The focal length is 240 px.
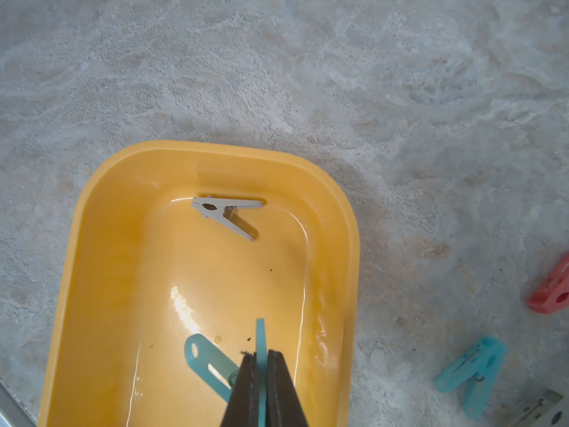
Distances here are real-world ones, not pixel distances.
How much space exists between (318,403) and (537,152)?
255mm

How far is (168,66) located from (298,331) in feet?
0.80

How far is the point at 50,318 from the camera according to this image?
17.9 cm

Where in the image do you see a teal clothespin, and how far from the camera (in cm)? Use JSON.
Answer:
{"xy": [207, 360], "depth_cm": 17.7}

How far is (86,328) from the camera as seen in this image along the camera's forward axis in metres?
0.13

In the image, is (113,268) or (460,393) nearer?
(113,268)

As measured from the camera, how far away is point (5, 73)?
8.18 inches

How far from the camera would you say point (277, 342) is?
18.3 cm

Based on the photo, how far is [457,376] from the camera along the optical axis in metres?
0.18

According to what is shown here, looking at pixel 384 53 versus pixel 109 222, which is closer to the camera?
pixel 109 222

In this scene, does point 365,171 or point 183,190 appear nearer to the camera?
point 183,190

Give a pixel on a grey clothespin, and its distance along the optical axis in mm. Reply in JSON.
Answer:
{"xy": [226, 212], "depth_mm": 190}

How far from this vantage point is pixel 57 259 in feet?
0.61

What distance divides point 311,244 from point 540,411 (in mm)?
206

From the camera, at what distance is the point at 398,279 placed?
20.0 cm

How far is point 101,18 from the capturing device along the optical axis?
22.0 centimetres

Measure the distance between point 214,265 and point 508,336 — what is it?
0.768 ft

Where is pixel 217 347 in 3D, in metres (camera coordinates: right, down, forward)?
(-0.053, 0.098, 0.179)

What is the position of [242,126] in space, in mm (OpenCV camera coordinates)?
(-38, -71, 212)
